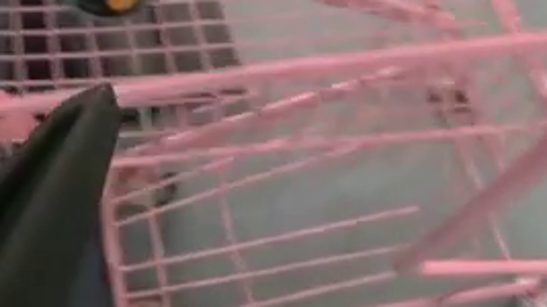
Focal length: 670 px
- the surface at (261,240) depth from viewpoint: 1019 mm
- the surface at (445,191) depth (from camera): 1062 mm
- lens-to-surface at (224,174) distance: 1069 mm
- distance between the surface at (261,240) and the surface at (535,303): 414 mm
- camera-to-surface at (535,303) distance: 967 mm
- estimated depth of the surface at (316,230): 1016 mm
- camera depth of the surface at (212,260): 1001 mm
- camera depth of the surface at (541,242): 1049 mm
